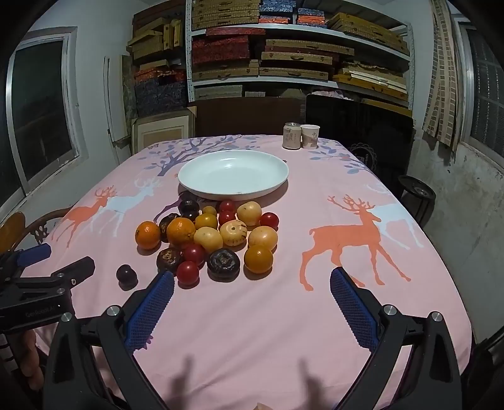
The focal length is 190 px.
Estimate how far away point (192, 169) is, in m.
0.47
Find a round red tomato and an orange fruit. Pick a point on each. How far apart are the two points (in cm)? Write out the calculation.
Round red tomato: at (193, 252), depth ≈ 24.7 cm
Orange fruit: at (147, 234), depth ≈ 26.4 cm
Offset across the image ≈ 8.3 cm
Depth offset = 26.4 - 24.7 = 1.7 cm
Straight-line distance = sqrt(offset across the image^2 + depth offset^2) = sqrt(8.3^2 + 1.7^2) = 8.5 cm
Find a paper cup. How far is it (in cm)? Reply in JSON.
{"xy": [308, 131], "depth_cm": 61.5}
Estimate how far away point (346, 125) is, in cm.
123.1
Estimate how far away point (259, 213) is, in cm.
31.5
